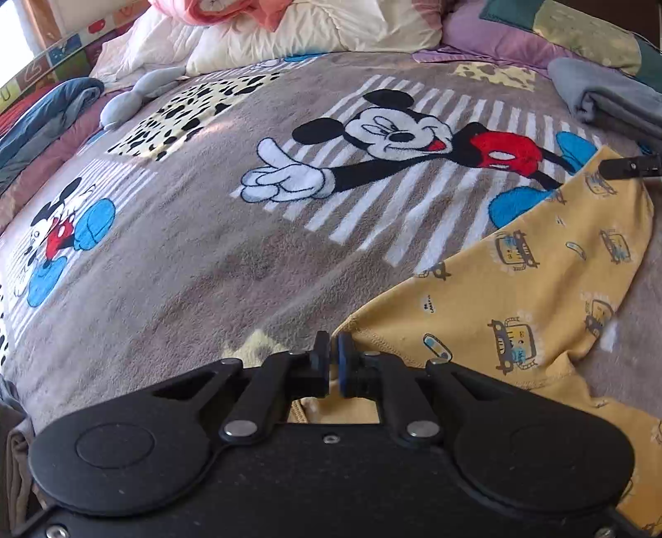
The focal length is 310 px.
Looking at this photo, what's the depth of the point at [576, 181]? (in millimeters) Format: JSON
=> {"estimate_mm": 203}
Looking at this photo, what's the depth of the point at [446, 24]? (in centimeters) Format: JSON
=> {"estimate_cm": 43.9}
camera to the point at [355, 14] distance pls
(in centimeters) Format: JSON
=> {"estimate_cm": 42.9}
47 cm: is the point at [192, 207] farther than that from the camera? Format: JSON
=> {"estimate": false}
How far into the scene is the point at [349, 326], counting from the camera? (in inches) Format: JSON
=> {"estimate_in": 6.4}
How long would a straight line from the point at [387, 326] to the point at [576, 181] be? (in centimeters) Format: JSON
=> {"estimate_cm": 21.8}
